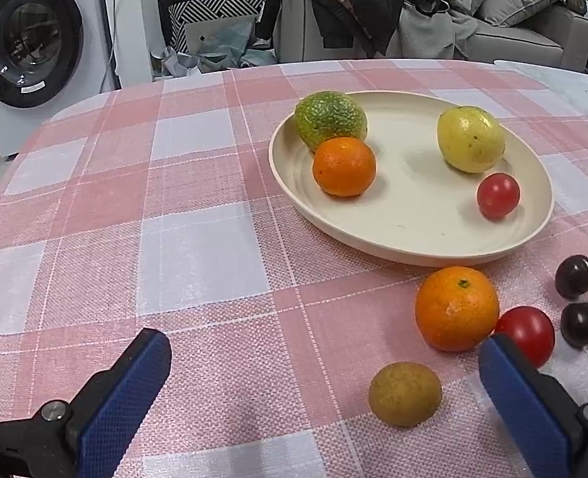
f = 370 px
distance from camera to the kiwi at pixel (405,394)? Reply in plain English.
It's 0.116 meters away.
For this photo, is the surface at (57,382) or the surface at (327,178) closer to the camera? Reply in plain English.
Pretty sure it's the surface at (57,382).
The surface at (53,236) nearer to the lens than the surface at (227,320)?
No.
